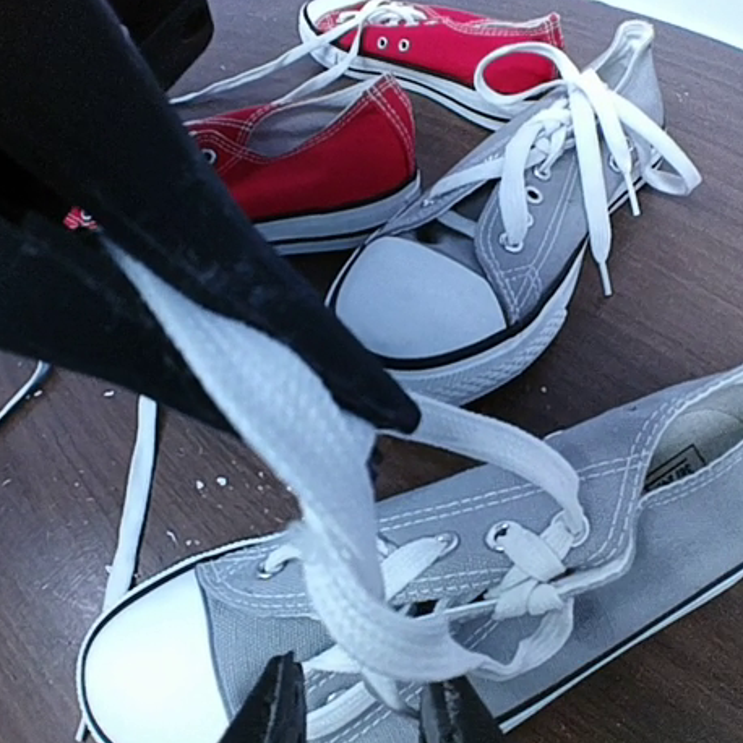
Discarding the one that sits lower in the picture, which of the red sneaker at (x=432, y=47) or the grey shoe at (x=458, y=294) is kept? the red sneaker
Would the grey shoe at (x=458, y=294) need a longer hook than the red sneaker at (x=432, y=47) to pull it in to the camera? no
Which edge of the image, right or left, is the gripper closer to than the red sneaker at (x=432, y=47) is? left
